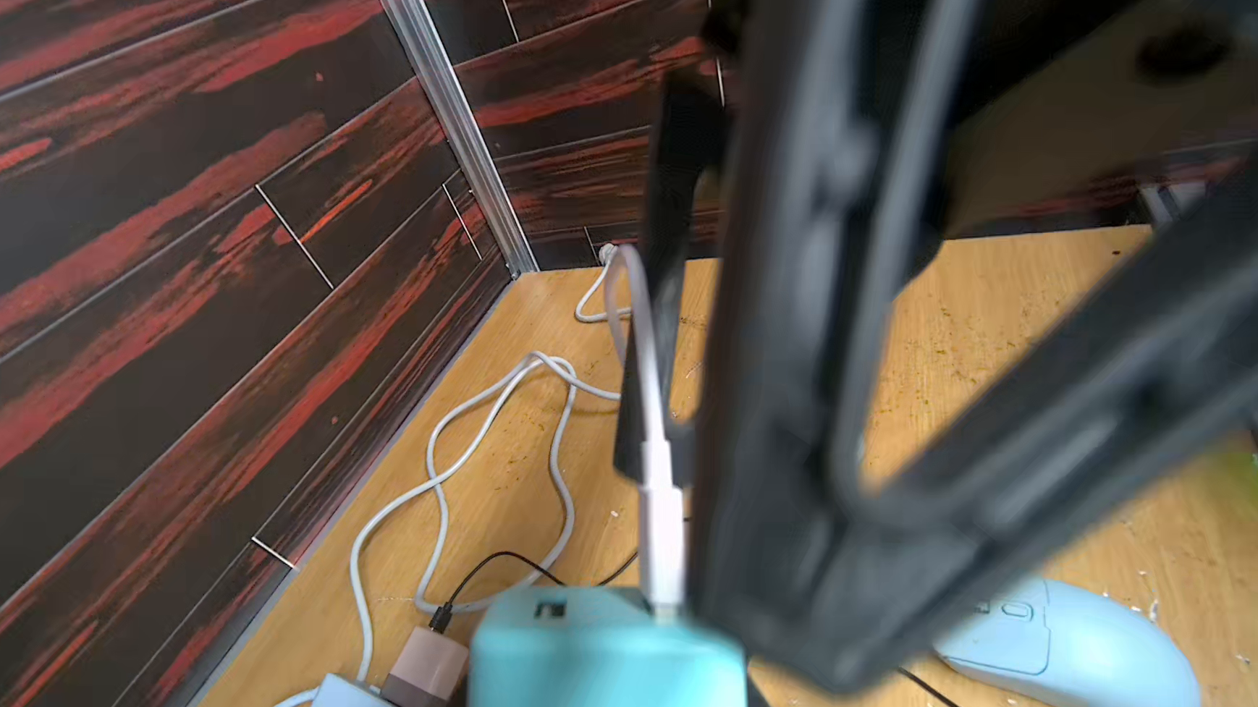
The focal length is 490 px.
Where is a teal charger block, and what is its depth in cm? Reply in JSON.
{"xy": [605, 697], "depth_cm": 6.3}
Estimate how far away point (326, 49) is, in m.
0.504
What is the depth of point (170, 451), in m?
0.408
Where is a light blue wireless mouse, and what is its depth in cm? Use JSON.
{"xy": [1054, 643], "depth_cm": 23.8}
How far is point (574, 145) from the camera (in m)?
0.614
